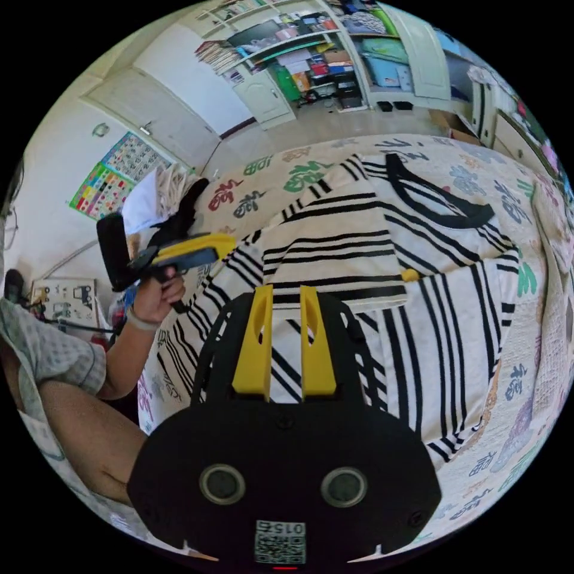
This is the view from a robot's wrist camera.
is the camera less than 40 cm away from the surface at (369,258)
Yes
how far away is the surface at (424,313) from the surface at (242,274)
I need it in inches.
Around 11.0 in
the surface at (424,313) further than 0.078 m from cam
Yes
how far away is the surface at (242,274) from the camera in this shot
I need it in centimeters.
Around 28.7 cm
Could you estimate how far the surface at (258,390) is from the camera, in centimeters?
Around 5.9 cm
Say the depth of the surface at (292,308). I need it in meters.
Around 0.226 m
